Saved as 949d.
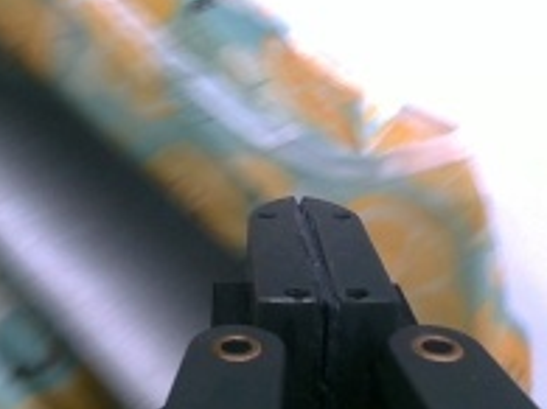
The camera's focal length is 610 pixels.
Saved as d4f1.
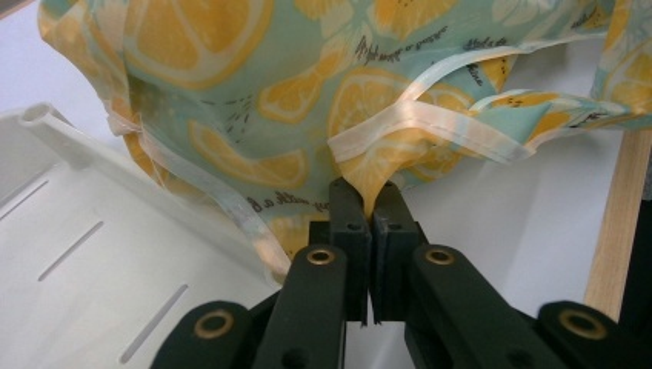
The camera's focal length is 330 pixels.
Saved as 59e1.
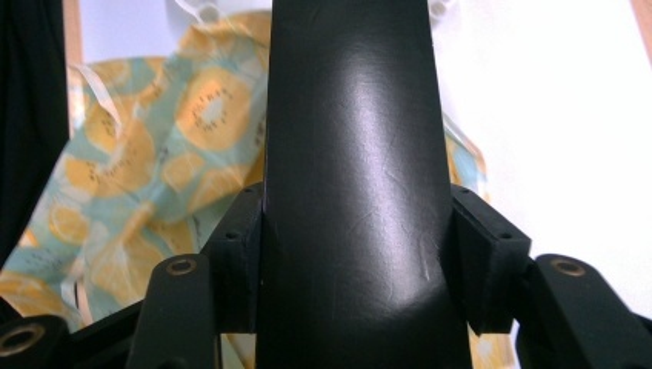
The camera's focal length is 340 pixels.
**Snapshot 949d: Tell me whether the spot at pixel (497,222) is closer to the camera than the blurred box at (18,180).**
No.

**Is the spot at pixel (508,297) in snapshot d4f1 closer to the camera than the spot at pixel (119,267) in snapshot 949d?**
Yes.

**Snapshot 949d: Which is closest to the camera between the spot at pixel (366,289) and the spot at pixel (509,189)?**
The spot at pixel (366,289).

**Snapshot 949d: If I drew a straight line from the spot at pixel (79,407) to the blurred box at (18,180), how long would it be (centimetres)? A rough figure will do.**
Approx. 7 centimetres.

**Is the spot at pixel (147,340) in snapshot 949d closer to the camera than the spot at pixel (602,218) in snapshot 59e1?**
Yes.

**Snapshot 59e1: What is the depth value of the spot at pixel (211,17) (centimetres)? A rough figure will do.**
Approx. 21 centimetres.

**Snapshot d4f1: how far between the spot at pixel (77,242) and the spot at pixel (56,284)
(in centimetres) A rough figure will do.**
Approx. 2 centimetres.

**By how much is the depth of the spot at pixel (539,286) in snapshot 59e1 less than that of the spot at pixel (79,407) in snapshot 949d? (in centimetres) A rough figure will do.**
12 centimetres.

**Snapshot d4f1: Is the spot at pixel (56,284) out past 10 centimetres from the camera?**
Yes.

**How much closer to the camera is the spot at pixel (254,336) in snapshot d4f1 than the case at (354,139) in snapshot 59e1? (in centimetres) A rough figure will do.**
3 centimetres.

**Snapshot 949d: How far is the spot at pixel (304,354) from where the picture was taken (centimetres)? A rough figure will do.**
Approx. 8 centimetres.

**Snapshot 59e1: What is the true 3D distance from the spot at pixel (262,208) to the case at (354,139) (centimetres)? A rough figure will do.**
Approx. 3 centimetres.

